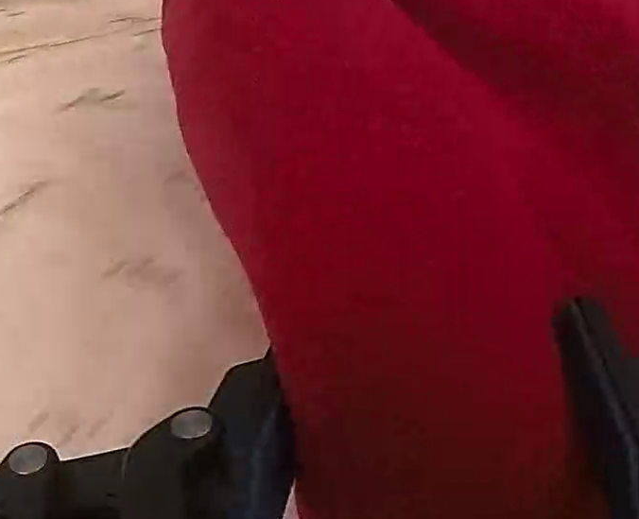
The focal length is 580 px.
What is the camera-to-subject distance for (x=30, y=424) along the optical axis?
15.6 centimetres

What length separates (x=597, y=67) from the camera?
13.6cm

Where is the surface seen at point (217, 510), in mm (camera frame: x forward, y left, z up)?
(74, 15, -34)

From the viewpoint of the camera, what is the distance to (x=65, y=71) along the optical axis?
0.222 metres

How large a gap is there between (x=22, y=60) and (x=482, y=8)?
193 millimetres

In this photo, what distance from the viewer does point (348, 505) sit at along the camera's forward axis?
0.089 metres

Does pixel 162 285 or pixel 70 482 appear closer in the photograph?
pixel 70 482

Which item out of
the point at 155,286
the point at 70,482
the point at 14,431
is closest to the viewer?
the point at 70,482

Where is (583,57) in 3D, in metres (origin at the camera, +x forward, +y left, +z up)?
(0.137, -0.070, 0.053)

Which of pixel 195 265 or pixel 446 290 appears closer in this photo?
pixel 446 290

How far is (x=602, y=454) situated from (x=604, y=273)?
0.049 metres

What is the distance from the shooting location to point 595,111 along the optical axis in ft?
0.440

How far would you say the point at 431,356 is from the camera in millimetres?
93

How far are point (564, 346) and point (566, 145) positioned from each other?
60 millimetres

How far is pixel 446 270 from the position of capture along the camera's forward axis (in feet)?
0.324

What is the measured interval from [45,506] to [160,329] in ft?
0.362

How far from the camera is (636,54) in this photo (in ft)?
0.446

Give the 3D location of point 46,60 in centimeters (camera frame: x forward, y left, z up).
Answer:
(22.2, 12.2, 7.8)

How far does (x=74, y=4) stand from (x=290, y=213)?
220 millimetres

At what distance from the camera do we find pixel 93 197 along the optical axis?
19.8 centimetres

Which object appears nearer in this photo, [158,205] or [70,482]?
[70,482]

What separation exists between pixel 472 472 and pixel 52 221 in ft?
0.530

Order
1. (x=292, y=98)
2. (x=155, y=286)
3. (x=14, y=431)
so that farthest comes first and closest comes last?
(x=155, y=286) > (x=14, y=431) > (x=292, y=98)
